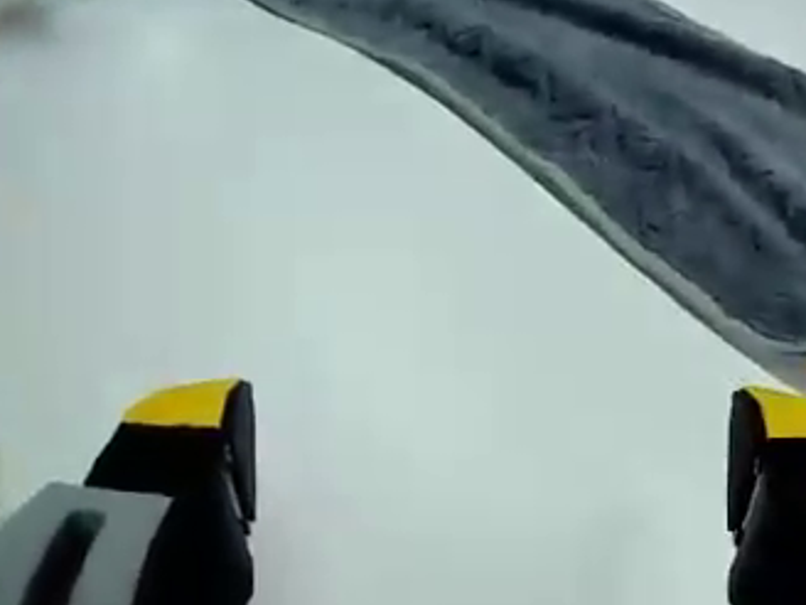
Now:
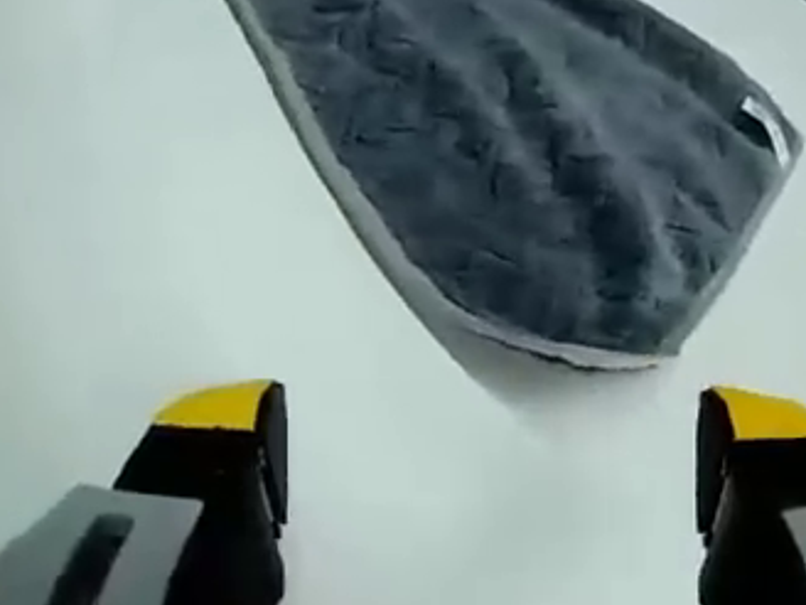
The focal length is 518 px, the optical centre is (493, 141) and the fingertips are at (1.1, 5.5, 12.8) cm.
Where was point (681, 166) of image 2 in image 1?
out of view
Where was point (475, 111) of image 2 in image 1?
[719, 188]
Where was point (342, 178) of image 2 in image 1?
[652, 261]
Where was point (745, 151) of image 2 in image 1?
out of view
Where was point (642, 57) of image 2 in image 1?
[800, 115]
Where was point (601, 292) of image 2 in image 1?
out of view
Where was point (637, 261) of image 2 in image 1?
out of view
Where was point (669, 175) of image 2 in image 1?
out of view
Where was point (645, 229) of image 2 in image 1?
out of view
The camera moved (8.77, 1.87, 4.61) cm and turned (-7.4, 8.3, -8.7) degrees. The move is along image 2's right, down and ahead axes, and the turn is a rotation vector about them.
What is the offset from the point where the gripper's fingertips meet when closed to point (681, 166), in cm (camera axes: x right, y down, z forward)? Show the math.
Match in image 1: out of view, so can't triangulate
Estimated depth ≈ 25.3 cm
Right of the camera ≈ 9.7 cm
Down from the camera ≈ 1.3 cm
Offset = (right, down, depth) − fingertips = (9.7, 1.3, 25.3) − (1.1, 5.5, 12.8) = (8.6, -4.2, 12.5) cm
Between the fingers? no
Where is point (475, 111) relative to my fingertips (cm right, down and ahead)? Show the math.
Match in image 1: (719, 188)
Lens distortion: too large to triangulate
Estimated depth ≈ 22.4 cm
Right of the camera = (x − centre x) × depth ÷ focal length = (475 − 493) × 22.4 ÷ 518 = -0.8 cm
Down from the camera = (y − centre y) × depth ÷ focal length = (111 − 141) × 22.4 ÷ 518 = -1.3 cm
Offset = (right, down, depth) − fingertips = (-0.8, -1.3, 22.4) − (1.1, 5.5, 12.8) = (-1.9, -6.8, 9.6) cm
Between the fingers? no
